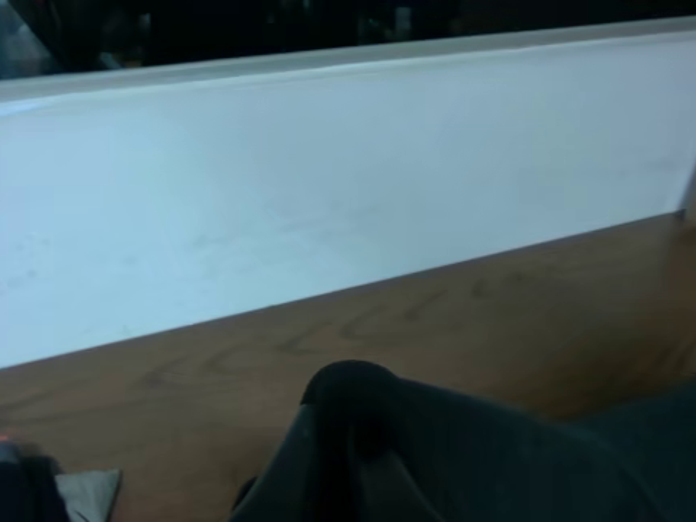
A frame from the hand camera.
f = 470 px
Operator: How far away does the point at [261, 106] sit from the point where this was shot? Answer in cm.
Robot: 60 cm
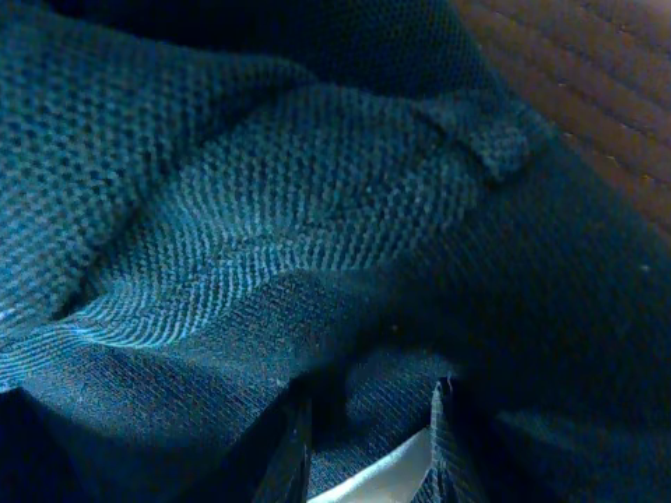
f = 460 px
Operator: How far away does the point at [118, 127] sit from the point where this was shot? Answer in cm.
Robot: 7 cm
